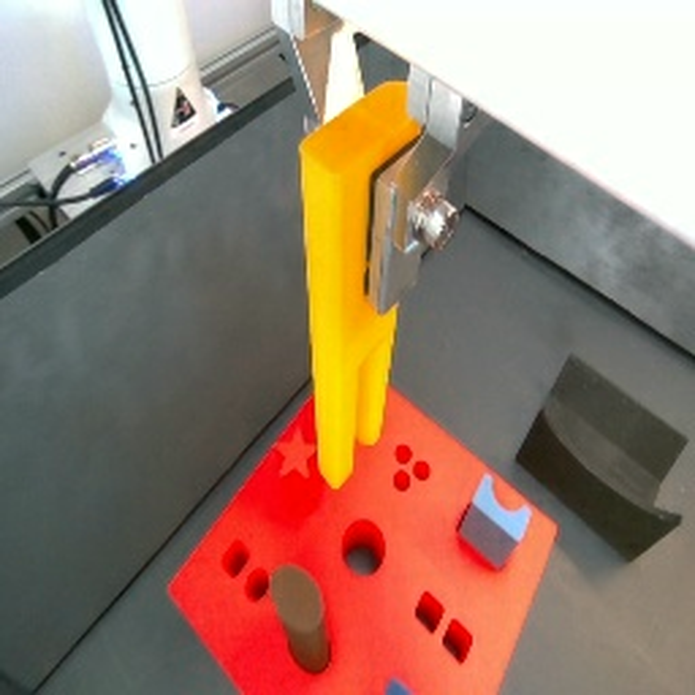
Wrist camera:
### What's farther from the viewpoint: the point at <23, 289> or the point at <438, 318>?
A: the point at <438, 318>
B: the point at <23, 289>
A

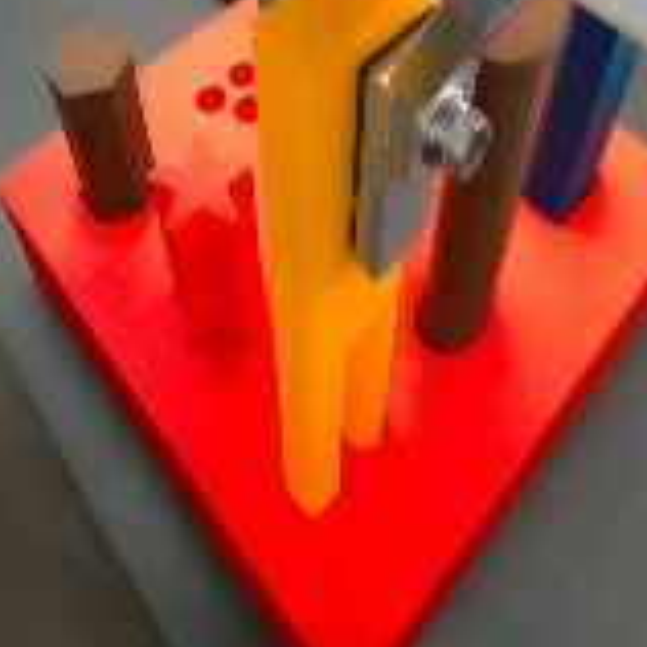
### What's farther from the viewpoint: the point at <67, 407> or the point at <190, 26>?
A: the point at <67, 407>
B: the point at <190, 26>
B

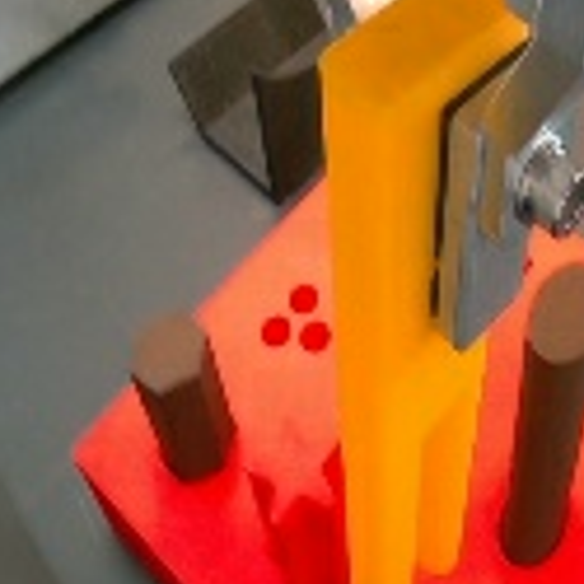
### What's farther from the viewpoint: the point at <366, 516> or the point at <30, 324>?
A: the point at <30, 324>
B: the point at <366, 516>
A

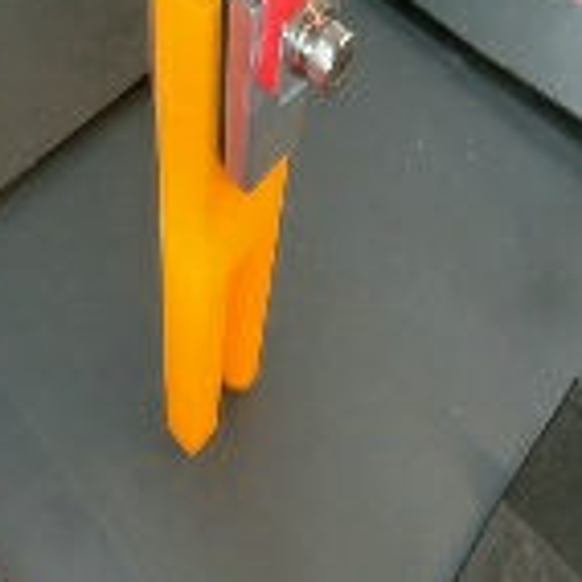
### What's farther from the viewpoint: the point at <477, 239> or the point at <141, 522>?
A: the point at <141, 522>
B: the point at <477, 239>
B

